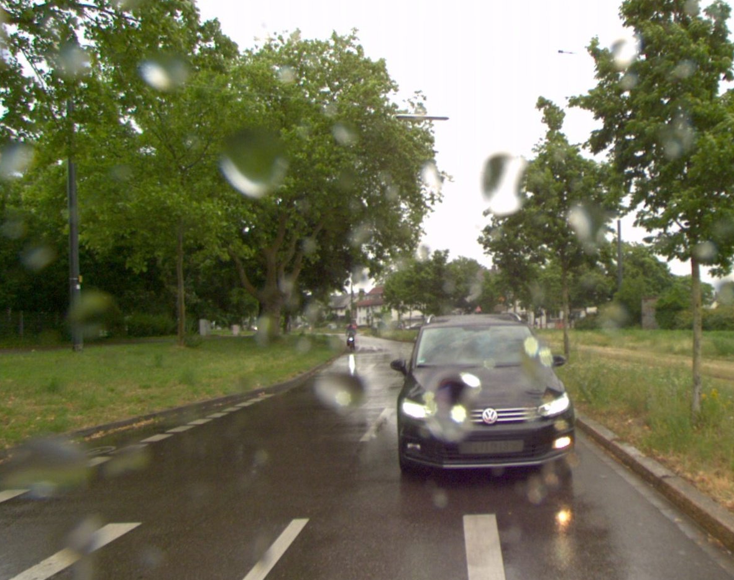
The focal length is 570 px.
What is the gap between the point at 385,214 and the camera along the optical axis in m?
28.3

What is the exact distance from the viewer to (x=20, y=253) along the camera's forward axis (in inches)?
1034

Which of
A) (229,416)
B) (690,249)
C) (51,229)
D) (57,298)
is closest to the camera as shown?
(690,249)

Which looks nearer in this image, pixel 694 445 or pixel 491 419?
pixel 491 419

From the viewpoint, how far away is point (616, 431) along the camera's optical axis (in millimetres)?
6968

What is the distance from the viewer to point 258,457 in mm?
7581

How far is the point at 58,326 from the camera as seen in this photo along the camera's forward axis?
28995 mm

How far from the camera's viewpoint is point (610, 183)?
7.63 metres

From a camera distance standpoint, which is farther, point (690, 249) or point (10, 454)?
point (10, 454)

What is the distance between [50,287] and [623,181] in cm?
2664

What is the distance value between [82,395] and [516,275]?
14.2 m

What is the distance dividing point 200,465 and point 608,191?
6.34m

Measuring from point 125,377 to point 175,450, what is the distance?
23.6 feet

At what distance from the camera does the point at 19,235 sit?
84.2 ft

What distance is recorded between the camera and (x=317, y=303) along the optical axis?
148ft

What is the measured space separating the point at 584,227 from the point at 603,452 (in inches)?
315

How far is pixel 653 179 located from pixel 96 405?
970 cm

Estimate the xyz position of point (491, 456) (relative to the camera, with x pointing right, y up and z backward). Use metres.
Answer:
(1.14, -1.47, -4.80)

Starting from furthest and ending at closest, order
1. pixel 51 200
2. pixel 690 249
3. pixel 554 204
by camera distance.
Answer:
pixel 51 200
pixel 554 204
pixel 690 249

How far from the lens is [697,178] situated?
5863mm

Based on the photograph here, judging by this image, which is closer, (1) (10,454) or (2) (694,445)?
(2) (694,445)

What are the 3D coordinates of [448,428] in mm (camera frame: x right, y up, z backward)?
(799, -1287, -5125)

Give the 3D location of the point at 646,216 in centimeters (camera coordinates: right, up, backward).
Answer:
(376, 98, -706)
